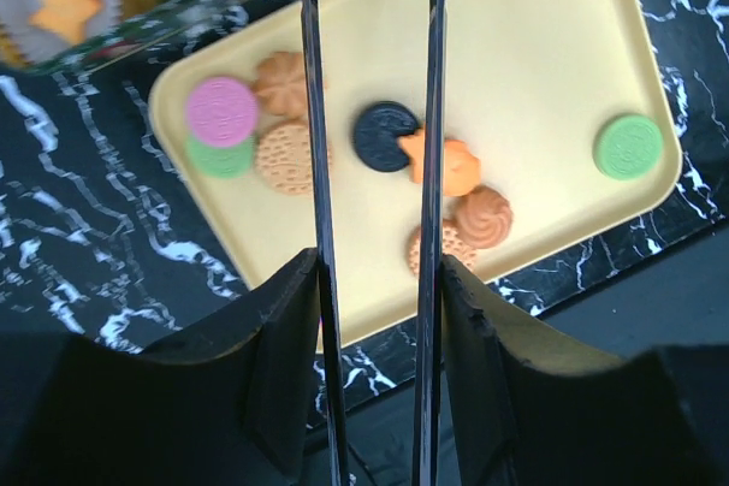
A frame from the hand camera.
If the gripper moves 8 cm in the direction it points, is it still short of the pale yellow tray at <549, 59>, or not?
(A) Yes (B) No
A
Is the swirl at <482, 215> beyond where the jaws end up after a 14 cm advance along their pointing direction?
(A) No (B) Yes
A
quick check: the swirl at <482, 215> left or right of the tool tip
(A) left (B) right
B
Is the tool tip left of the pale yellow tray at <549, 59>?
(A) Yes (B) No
A
